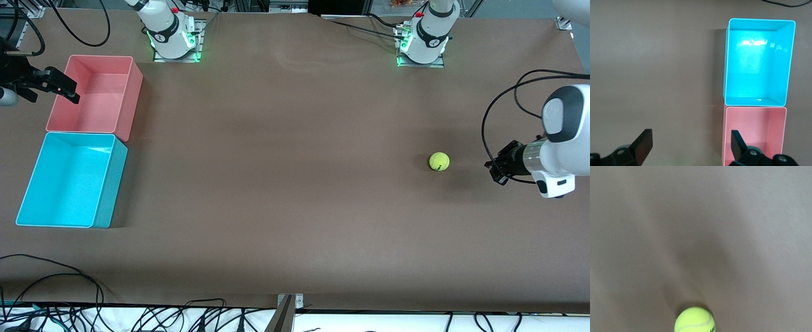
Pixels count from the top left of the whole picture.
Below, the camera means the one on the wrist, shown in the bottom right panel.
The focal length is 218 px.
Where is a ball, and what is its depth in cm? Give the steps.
Location: (695, 327)
Opposite edges: (675, 321), (715, 330)
Size in pixels = √((715 − 675)² + (330 − 321)²) = 41 px
True size ≈ 6.5 cm
Depth = focal length × true size / size in pixels = 218 × 6.5 / 41 = 34.6 cm
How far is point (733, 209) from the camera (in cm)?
33.4
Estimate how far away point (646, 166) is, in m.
0.343
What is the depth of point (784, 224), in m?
0.325
